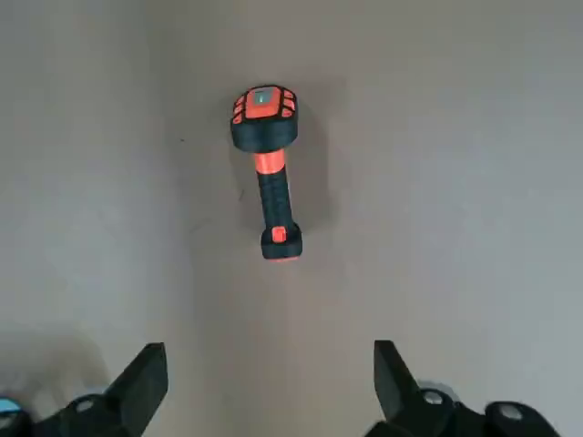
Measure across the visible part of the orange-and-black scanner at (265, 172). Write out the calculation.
True size ~ 19.4 cm
Opposite edges: (263, 86), (268, 259)
Apparent size = sqrt((268 - 263)**2 + (259 - 86)**2) = 173 px
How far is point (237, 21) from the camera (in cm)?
39.3
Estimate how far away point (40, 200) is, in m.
0.46
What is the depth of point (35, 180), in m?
0.45
